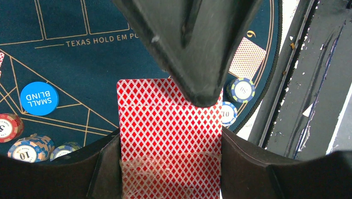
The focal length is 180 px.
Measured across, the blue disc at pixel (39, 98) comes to 2.1 in.
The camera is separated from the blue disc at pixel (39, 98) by 10.2 in.
